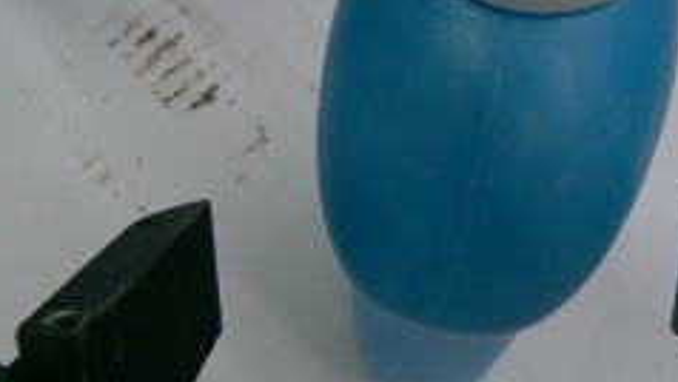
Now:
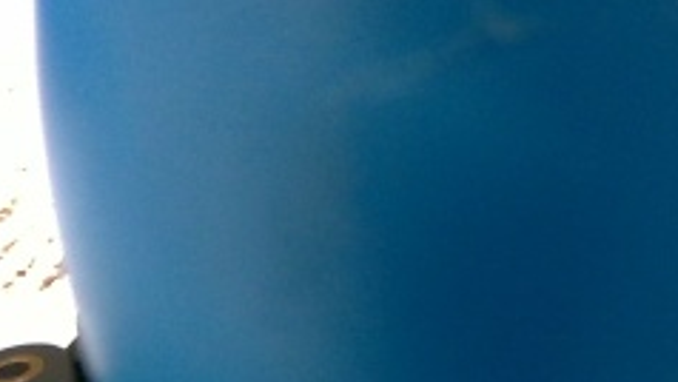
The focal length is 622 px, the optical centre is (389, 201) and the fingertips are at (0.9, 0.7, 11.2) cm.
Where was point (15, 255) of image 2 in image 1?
[174, 78]
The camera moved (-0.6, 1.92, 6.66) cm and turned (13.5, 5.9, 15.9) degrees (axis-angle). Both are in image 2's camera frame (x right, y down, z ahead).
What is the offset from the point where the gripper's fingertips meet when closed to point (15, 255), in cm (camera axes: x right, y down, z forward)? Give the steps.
Match in image 1: (174, 78)
Lens distortion: small
Without the rotation = (174, 78) rotated by (-13.5, -5.9, -15.9) degrees = (96, 297)
Shift in x = 96 − 15 = 81 px
Pixels from centre = 96 − 389 = -293 px
Depth = (focal length × move right − pixels from centre × move ahead) / shift = (622 × (-0.6) − (-293) × 6.66) / 81 = (-373.2 − (-1951.38)) / 81 = 1578.18 / 81 = 19.5 cm
Right of the camera = (x − centre x) × depth / focal length = (15 − 389) × 19.5 / 622 = -11.7 cm
Down from the camera = (y − centre y) × depth / focal length = (255 − 201) × 19.5 / 622 = 1.7 cm
Offset = (right, down, depth) − fingertips = (-11.7, 1.7, 19.5) − (0.9, 0.7, 11.2) = (-12.6, 1.0, 8.3) cm
If I closed now, would that point be between the fingertips? no
